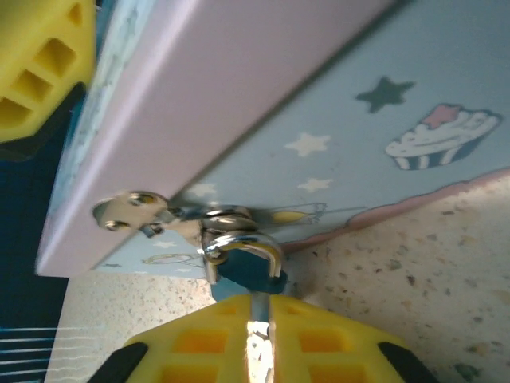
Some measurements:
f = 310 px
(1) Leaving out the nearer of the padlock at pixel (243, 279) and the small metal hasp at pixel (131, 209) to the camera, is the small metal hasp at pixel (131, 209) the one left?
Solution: no
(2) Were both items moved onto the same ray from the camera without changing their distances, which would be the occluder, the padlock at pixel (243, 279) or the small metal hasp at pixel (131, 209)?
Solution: the small metal hasp
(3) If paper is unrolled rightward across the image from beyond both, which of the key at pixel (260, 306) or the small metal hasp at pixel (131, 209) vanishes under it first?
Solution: the small metal hasp
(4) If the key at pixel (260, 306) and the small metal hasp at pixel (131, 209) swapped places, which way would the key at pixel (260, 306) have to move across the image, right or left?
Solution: left
